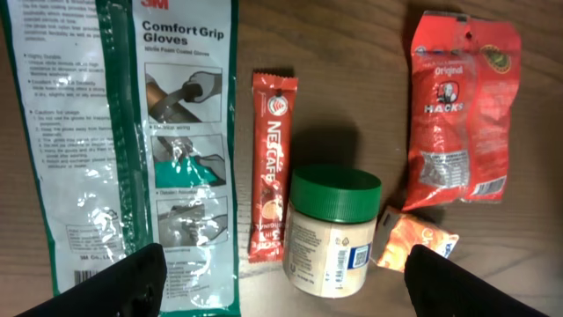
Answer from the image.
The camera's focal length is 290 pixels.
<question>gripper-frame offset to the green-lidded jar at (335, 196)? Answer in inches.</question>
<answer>It's 1.3 inches to the right, 1.2 inches down and 3.3 inches forward.</answer>
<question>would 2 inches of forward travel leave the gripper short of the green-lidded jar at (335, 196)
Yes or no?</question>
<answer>Yes</answer>
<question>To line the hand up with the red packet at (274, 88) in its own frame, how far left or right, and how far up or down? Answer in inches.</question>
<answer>Aligning the claw with the red packet at (274, 88) in the gripper's own frame takes 0.2 inches to the left and 1.0 inches up.</answer>
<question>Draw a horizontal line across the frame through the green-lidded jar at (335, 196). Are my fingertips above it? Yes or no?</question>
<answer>No.</answer>
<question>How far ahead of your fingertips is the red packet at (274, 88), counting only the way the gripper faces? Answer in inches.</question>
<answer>5.5 inches or so.</answer>
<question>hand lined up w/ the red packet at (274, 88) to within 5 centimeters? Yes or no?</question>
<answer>Yes</answer>
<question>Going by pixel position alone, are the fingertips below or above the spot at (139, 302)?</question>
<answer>In the picture, the fingertips are above the spot at (139, 302).</answer>
